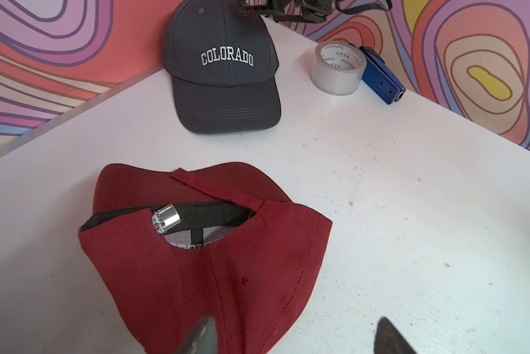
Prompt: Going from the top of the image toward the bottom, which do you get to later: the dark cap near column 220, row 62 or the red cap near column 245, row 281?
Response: the red cap

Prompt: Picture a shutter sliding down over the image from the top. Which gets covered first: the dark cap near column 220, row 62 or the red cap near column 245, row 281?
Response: the dark cap

